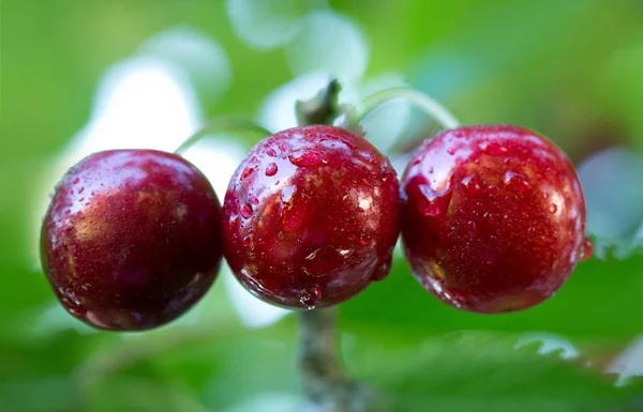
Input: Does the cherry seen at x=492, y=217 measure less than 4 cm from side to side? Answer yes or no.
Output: yes
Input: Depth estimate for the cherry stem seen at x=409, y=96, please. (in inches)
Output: Approximately 5.3 in.
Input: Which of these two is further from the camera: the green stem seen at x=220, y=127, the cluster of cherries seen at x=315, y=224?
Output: The green stem is deeper.
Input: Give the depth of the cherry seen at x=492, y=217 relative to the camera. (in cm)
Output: Depth: 11.1 cm.
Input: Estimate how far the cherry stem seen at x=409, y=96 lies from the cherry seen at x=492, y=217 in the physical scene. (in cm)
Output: 2.8 cm or so.
